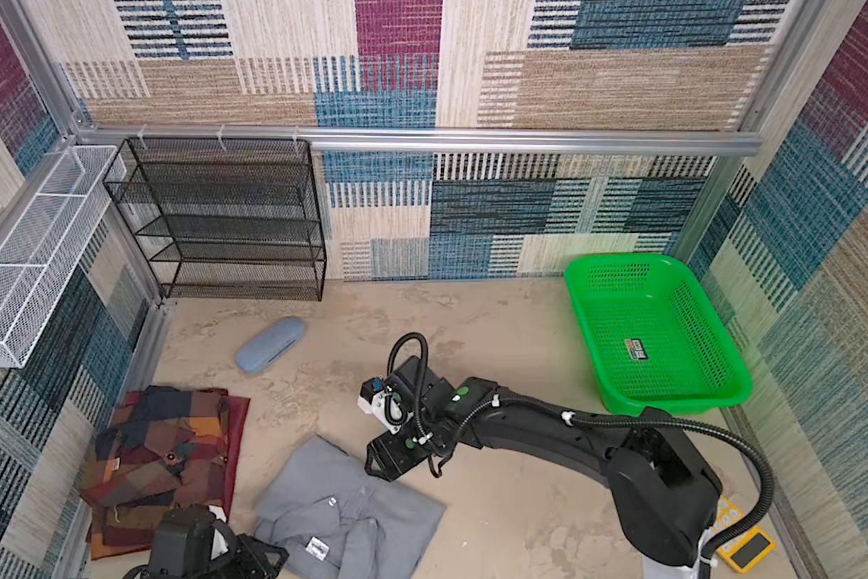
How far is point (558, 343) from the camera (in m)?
1.130
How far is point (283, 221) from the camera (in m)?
1.136
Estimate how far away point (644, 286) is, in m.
1.190
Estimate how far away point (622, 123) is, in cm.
98.3
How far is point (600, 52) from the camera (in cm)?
87.8
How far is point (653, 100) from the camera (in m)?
0.951
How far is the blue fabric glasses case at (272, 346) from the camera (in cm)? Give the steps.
Actual size ≈ 17.6 cm
Edge pixels: (240, 372), (303, 319)
Size in the image = √((303 - 240)² + (372 - 319)²) = 82 px
Focal length ≈ 540 px
Distance = focal length × actual size / size in the image = 540 × 17.6 / 82 = 115.9 cm
